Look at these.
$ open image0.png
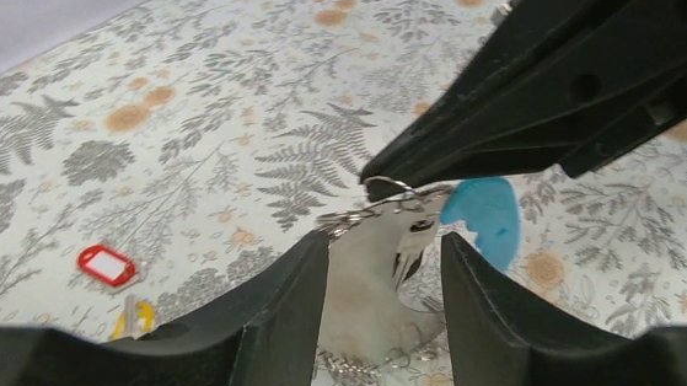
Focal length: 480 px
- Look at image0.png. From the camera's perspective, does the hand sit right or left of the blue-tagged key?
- left
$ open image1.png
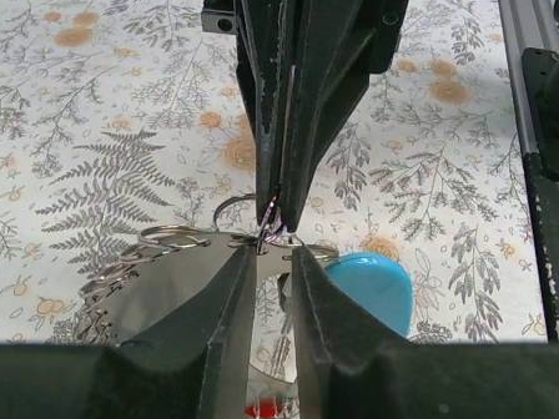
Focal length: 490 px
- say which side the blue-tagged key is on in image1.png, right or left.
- right
